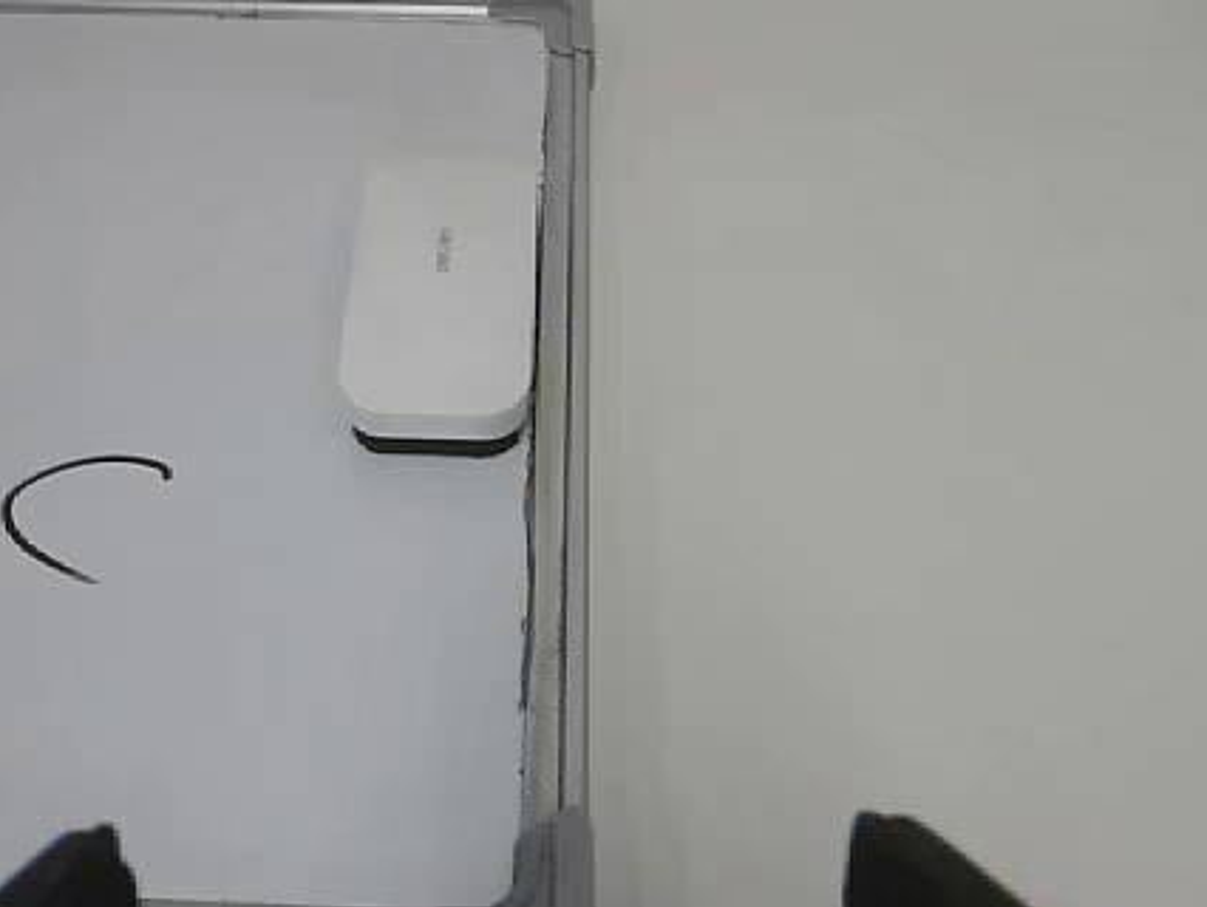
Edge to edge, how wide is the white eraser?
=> To grasp the white eraser, the gripper must open about 6.1 centimetres.
